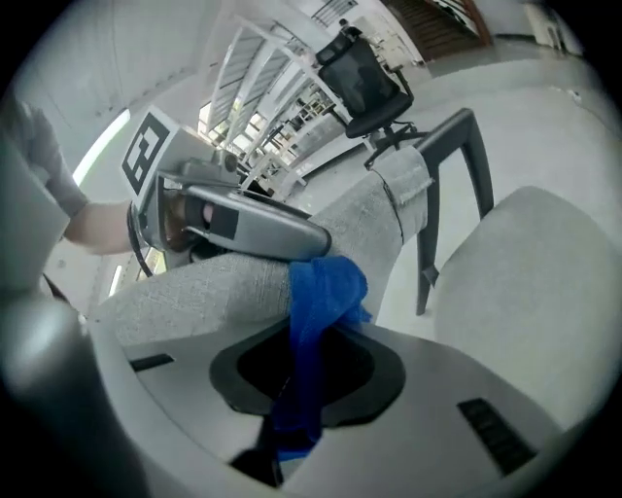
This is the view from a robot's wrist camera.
### Find the distance between the blue cloth near (321, 293) and the camera.
1) 11.4 cm
2) 26.5 cm
3) 17.4 cm
4) 7.4 cm
4

### Give the depth of the surface at (198, 219) relative to the camera.
1) 8.7 cm
2) 50.8 cm
3) 28.3 cm
4) 15.7 cm
1

### Depth to the surface at (427, 303), please.
1) 27.8 cm
2) 52.1 cm
2

### What is the distance between the camera and the surface at (422, 289)?
1) 69.7 cm
2) 32.9 cm
2

### What is the Euclidean distance between the surface at (422, 289) and the blue cloth near (321, 293)?
1) 39.2 cm
2) 56.2 cm
1

### distance from camera to the surface at (291, 255)?
1) 16.9 cm
2) 9.3 cm
2

### How far does the camera sit from the surface at (444, 204)?
1) 61.7 cm
2) 119.1 cm
1

### For the log: distance between the surface at (427, 303) and the surface at (198, 219)?
1) 110.2 cm
2) 157.8 cm
3) 76.9 cm
3

